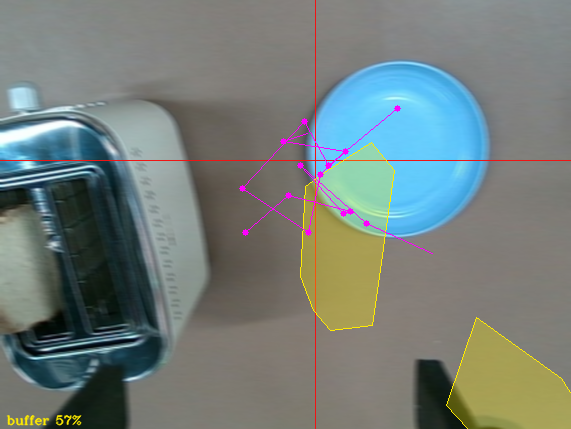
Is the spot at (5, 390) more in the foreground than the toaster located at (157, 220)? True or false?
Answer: false
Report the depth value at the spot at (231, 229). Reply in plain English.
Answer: The range from the camera to the spot at (231, 229) is 60.0 centimeters.
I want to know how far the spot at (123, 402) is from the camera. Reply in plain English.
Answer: The camera sees the spot at (123, 402) at a depth of 15.6 centimeters.
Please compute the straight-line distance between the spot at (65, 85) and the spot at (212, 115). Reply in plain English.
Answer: The direct distance between the spot at (65, 85) and the spot at (212, 115) works out to 17.2 centimeters.
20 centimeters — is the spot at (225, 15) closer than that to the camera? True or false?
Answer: false
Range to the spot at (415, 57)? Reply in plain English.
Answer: The spot at (415, 57) is at a depth of 53.0 centimeters.
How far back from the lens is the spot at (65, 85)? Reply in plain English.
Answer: The depth of the spot at (65, 85) is 56.3 centimeters.
